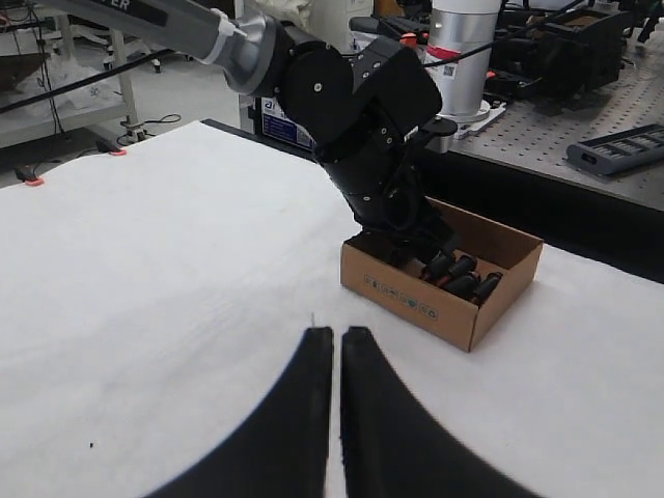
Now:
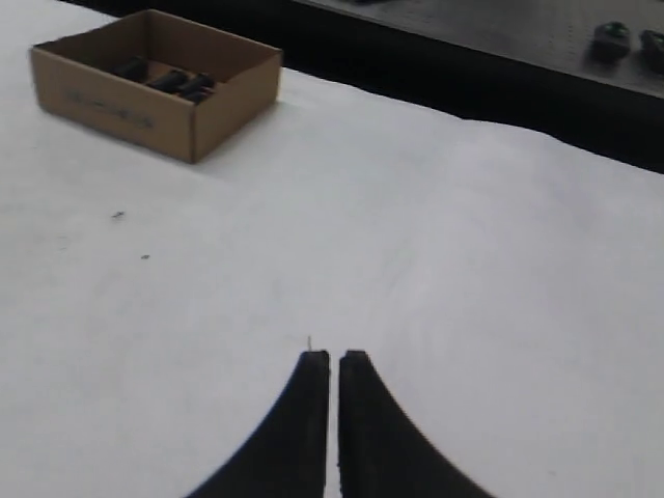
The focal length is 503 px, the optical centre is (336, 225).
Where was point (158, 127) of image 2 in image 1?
[441, 318]
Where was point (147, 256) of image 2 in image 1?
hidden
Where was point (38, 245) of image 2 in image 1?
hidden
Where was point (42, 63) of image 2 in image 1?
[349, 256]
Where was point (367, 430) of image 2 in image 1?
on the gripper
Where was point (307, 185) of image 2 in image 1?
[581, 391]
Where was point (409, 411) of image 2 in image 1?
on the gripper
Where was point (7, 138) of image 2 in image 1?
[324, 316]
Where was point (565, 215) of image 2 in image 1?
out of view
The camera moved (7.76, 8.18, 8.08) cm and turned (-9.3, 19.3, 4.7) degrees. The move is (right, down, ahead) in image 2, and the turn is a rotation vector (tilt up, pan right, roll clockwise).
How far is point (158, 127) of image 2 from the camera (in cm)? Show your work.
Same point in image 1: (441, 318)
Lens distortion: small
Without the rotation = (441, 318) rotated by (9.3, -19.3, -4.7) degrees = (273, 232)
Shift in x = 273 - 158 = 115 px
Pixels from centre = 273 - 336 = -63 px
Depth = (focal length × move right - pixels from centre × move ahead) / shift = (503 × 7.76 - (-63) × 8.08) / 115 = (3903.28 - (-509.04)) / 115 = 4412.32 / 115 = 38.4 cm
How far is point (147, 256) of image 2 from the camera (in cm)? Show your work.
Same point in image 1: hidden, so can't triangulate
Estimated depth ≈ 30.8 cm
